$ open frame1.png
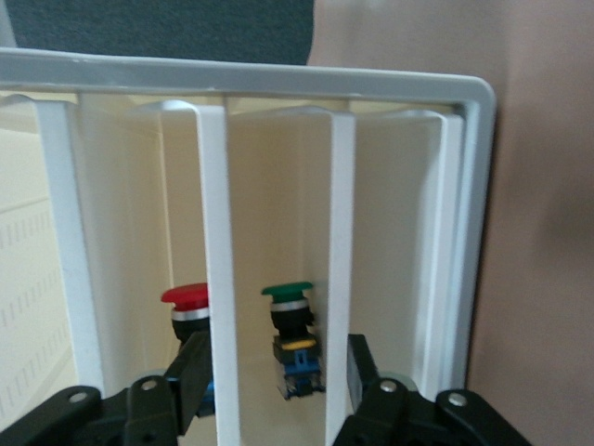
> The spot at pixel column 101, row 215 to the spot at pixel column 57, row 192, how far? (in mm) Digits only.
29
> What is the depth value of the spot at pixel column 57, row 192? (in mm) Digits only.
158
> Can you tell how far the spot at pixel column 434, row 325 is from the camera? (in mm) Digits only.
232
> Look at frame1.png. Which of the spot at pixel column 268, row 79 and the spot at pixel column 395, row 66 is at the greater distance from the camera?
spot at pixel column 395, row 66
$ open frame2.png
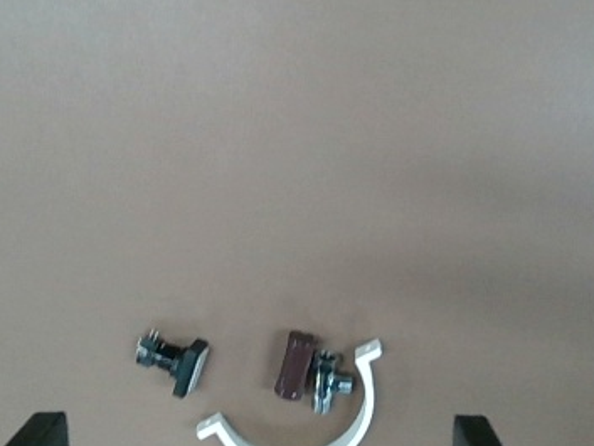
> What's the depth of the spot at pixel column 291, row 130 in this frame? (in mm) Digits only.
600
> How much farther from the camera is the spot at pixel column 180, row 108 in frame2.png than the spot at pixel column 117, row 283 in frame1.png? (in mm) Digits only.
392
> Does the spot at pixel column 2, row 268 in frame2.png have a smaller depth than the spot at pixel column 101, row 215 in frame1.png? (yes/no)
No.
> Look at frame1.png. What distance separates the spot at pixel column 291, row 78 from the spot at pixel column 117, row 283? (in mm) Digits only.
147
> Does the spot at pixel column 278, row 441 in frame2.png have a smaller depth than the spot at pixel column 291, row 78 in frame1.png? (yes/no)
No.
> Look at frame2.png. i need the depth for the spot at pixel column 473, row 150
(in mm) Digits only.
602
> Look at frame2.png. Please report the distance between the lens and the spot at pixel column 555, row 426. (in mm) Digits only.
662
